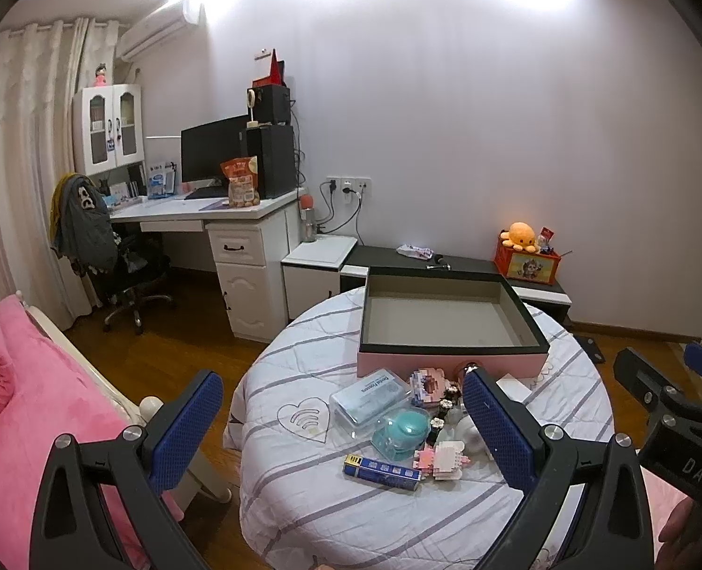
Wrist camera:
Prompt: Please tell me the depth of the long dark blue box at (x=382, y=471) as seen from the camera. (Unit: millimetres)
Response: About 241 millimetres

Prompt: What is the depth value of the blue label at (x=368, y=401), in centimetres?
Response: About 31.1 centimetres

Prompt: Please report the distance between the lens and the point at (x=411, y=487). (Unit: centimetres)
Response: About 23.3 centimetres

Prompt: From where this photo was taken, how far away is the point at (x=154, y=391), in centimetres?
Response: About 110.8 centimetres

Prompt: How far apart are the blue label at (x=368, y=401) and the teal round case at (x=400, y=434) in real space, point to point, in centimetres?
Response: About 5.5 centimetres

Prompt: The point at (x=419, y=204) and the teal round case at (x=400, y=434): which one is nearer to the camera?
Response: The teal round case at (x=400, y=434)

